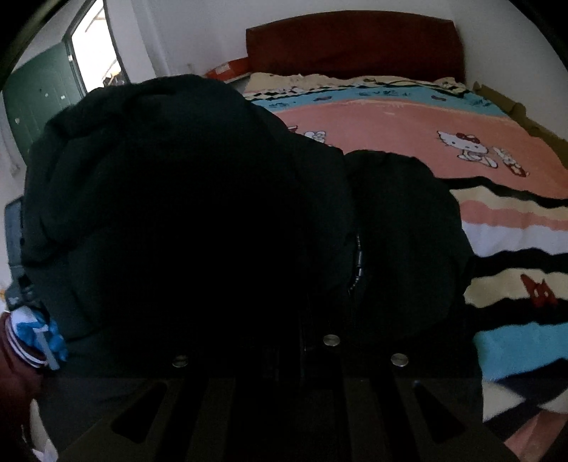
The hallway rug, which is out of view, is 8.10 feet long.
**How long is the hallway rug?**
The hallway rug is 8.10 feet long.

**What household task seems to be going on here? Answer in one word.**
Laundry

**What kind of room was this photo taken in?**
It was taken in a bedroom.

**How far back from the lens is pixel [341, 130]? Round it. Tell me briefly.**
Estimated at 51 cm.

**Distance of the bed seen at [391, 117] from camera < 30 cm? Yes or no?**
No

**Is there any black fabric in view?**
Yes, there is.

